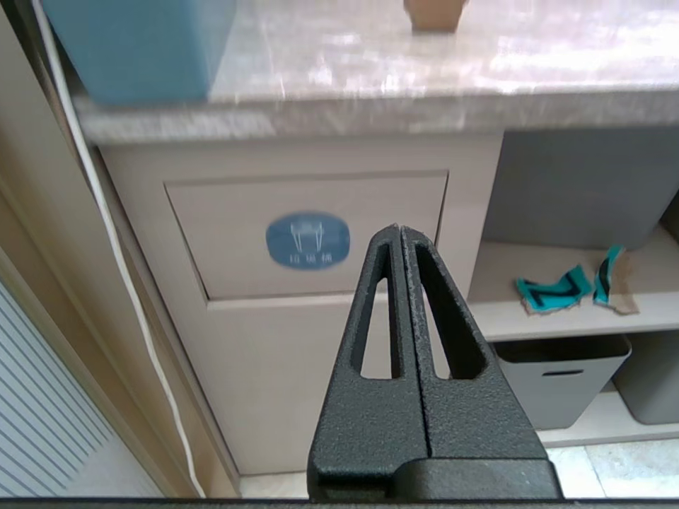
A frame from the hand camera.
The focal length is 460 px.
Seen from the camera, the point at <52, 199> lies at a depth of 17.3 in.
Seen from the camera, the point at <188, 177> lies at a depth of 18.9 in.
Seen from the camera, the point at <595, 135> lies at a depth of 26.6 in.
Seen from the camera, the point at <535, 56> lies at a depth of 17.8 in.
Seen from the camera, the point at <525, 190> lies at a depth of 30.6 in.
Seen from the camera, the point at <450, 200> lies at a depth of 20.4 in.
